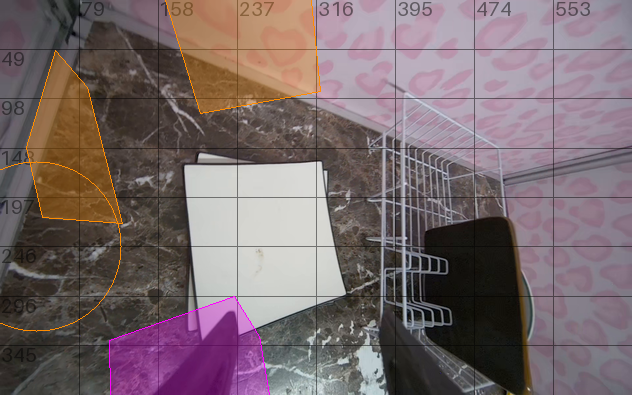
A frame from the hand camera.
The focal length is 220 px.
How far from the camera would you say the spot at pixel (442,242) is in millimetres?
Approx. 424 mm.

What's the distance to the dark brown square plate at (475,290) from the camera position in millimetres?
Approx. 334 mm.

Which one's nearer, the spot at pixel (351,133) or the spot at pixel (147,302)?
The spot at pixel (147,302).

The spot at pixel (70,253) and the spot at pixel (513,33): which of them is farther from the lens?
The spot at pixel (513,33).

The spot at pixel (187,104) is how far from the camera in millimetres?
Approx. 330 mm.

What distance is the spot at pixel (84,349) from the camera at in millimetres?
Approx. 237 mm.

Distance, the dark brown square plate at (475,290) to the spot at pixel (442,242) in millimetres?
Approx. 103 mm.

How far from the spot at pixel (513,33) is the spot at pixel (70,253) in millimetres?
Approx. 641 mm.

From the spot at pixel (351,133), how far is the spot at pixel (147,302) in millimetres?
Approx. 433 mm.

